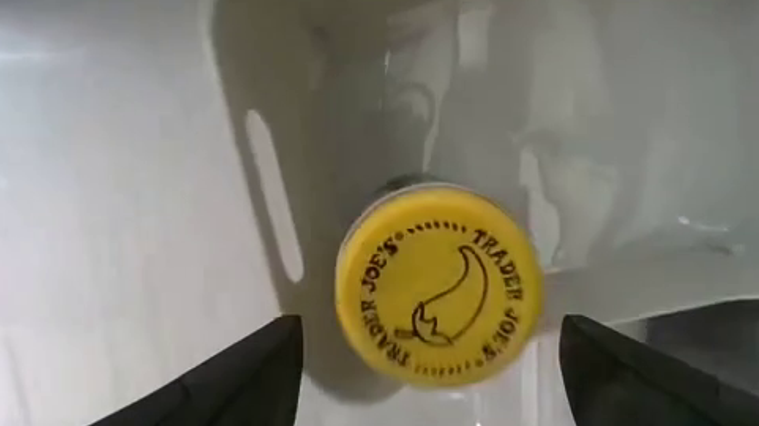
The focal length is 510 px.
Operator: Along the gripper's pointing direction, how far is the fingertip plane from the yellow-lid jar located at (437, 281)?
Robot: 1.3 centimetres
